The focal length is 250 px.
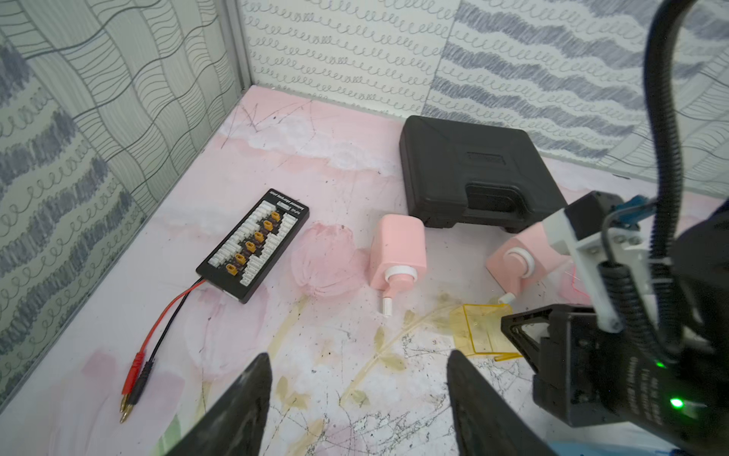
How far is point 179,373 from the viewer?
25.7cm

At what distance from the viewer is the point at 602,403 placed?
0.164m

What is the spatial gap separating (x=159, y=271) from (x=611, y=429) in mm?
544

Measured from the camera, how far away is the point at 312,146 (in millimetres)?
462

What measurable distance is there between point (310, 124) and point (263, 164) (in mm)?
131

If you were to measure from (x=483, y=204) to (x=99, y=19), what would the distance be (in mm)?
522

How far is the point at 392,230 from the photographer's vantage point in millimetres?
291

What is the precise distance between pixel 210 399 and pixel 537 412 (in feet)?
1.128

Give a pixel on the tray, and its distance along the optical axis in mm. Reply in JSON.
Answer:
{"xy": [479, 329], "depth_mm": 322}

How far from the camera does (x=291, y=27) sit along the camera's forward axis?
48.3cm

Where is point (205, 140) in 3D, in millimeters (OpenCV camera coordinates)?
(-301, -149, 498)

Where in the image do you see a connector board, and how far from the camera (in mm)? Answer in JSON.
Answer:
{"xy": [256, 245], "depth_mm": 324}

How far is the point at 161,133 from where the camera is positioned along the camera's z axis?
1.268 ft

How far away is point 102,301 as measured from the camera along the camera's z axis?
28.1 centimetres

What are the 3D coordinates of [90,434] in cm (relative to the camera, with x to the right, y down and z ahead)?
(-23.7, 17.6, 22.4)

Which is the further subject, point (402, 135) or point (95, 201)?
point (402, 135)

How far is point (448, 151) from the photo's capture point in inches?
15.88

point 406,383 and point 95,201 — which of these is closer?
point 406,383
